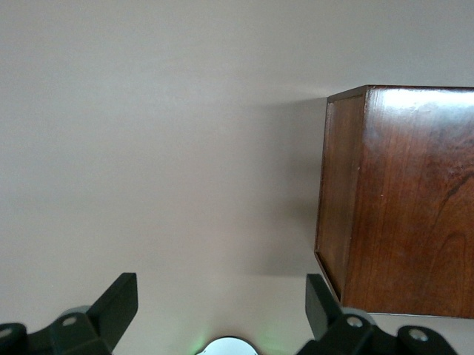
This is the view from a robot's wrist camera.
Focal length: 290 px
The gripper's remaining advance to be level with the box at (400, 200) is 247 mm.
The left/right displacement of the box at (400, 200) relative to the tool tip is 240 mm right.
